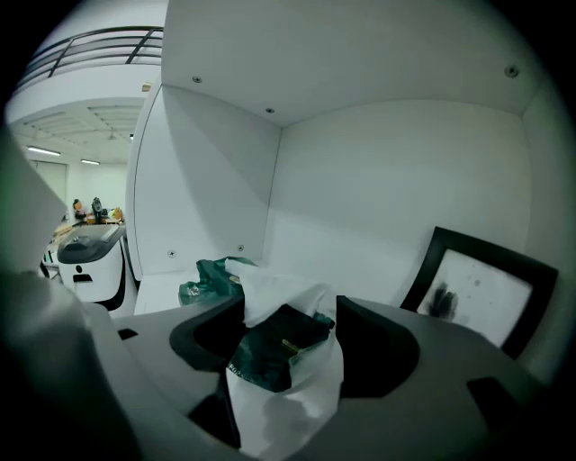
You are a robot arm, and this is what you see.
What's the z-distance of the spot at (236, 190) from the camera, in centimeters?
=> 23.2
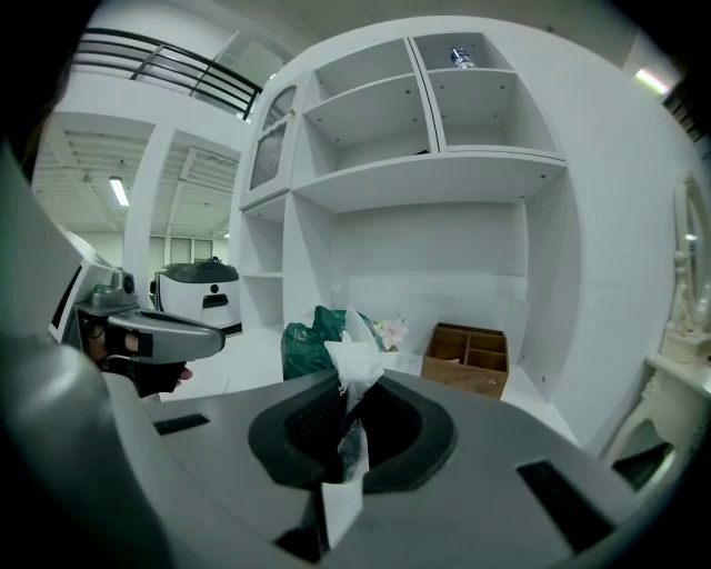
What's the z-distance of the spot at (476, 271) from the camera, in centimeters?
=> 47.0
